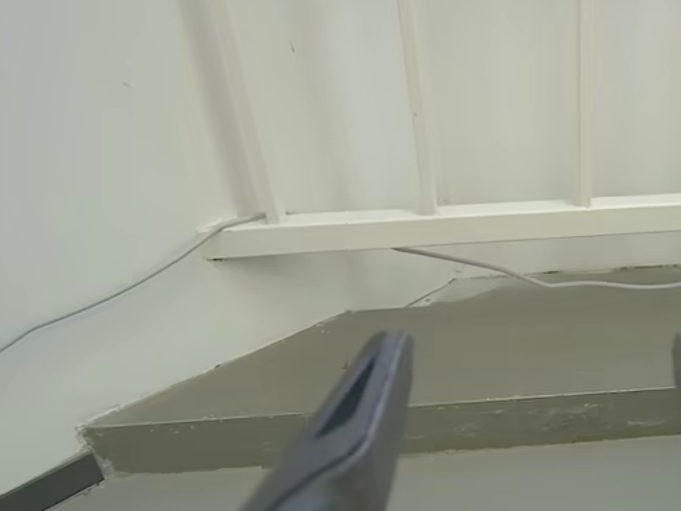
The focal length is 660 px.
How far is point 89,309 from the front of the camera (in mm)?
807

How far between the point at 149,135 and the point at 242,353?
303mm

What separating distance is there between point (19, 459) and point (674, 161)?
37.01 inches

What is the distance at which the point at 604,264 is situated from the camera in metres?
1.002

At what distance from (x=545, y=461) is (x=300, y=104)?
20.82 inches

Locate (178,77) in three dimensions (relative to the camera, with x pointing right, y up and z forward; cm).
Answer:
(-16.5, 18.9, 79.1)

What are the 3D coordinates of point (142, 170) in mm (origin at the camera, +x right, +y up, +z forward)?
(-204, 89, 796)

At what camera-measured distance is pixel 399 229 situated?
814mm

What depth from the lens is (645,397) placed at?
706 millimetres

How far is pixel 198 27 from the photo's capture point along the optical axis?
0.784 m

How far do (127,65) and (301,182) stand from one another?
0.238 metres

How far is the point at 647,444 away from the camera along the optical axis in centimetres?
71.7

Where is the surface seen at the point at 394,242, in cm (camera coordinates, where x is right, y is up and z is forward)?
(6.6, 1.7, 82.0)

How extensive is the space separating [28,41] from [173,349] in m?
0.363

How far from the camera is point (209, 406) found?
0.840 metres

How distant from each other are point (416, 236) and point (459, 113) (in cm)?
25.9

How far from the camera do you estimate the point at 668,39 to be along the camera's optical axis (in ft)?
2.887

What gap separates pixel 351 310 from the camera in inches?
39.58
